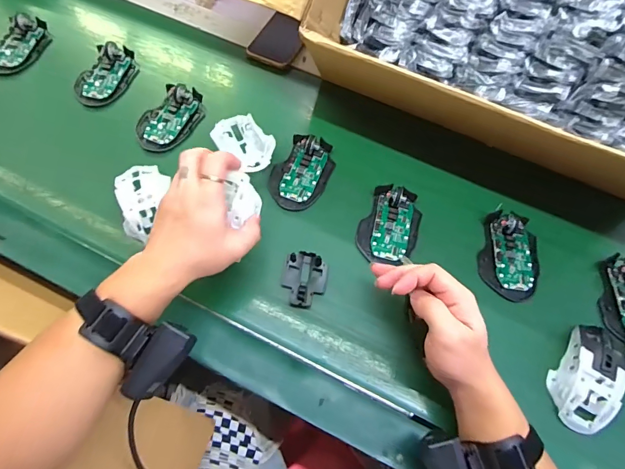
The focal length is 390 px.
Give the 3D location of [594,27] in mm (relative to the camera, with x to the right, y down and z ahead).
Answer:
(354, -259, 490)

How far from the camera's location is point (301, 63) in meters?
0.629

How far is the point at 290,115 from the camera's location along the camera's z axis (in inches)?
23.20

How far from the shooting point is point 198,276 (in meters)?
0.378

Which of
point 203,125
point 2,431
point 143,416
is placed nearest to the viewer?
point 2,431

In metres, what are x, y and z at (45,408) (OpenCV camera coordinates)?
(-0.220, 0.144, 0.320)

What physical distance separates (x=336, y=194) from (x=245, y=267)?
0.523 feet

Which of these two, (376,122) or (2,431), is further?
(376,122)

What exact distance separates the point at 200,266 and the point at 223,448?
1.021 feet

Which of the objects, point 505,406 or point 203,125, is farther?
point 203,125

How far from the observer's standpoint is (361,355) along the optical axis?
17.29 inches

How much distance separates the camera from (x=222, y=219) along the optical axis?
1.253 feet

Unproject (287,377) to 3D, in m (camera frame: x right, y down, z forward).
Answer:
(-0.028, 0.156, 0.425)

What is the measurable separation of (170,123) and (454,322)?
453 millimetres

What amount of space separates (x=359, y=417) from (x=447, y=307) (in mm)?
153

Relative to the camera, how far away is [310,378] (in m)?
0.427

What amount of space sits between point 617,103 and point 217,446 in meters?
0.696

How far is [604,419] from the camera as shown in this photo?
0.406 m

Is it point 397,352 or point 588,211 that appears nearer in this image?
point 397,352

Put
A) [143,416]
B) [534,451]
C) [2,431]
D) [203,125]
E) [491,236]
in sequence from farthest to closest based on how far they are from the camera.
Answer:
[203,125] → [491,236] → [143,416] → [534,451] → [2,431]

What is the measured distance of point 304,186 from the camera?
20.45 inches

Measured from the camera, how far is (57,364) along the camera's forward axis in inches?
12.83

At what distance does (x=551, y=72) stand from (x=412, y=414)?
461mm
